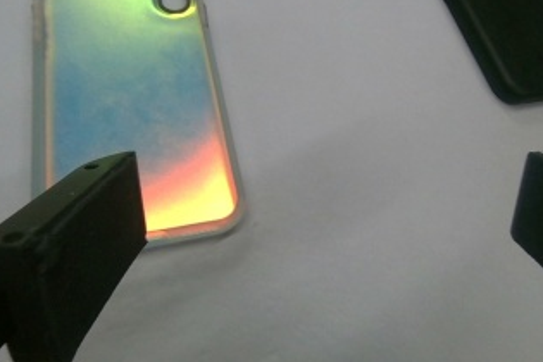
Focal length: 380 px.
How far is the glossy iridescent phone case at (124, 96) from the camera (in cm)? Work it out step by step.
Actual size ≈ 7.6 cm
Endpoints: (35, 98), (220, 95)
Apparent size = √((220 - 35)² + (98 - 95)²) = 185 px
Depth = focal length × actual size / apparent size = 380 × 7.6 / 185 = 15.6 cm
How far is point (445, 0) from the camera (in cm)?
23.1
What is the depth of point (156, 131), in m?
0.159
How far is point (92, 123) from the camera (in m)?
0.155
